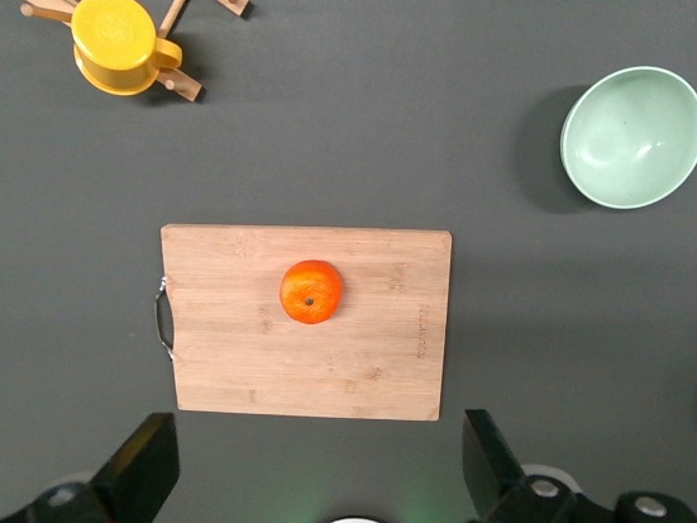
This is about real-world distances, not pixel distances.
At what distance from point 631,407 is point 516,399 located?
0.469 feet

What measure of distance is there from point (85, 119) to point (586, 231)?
0.575m

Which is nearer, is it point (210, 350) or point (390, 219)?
point (390, 219)

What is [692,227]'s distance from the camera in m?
0.541

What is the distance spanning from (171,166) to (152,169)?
0.022m

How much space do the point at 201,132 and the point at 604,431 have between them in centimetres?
60.6

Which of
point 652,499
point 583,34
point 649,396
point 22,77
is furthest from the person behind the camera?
point 649,396

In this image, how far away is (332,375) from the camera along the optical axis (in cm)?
59.9

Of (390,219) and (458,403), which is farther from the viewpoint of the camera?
(458,403)

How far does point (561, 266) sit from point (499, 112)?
19.0 cm

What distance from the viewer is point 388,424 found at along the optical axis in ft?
2.050

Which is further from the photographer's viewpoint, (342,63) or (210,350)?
(210,350)

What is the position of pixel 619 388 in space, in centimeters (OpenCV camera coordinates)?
(33.2, 15.5, 59.6)

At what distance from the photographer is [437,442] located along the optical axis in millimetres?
629

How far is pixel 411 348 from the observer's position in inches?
23.01

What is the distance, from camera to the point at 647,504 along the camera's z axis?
0.317 ft

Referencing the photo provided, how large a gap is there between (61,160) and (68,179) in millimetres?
22

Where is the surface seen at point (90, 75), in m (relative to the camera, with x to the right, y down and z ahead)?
(-0.247, -0.178, 0.466)

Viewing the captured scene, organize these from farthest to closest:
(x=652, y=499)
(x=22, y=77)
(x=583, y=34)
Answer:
(x=22, y=77), (x=583, y=34), (x=652, y=499)

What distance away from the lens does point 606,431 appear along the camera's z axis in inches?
24.11

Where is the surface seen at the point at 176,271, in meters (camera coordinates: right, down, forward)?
(-0.201, 0.012, 0.575)

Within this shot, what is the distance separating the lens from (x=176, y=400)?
0.632 meters

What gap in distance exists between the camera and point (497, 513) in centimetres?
9.6
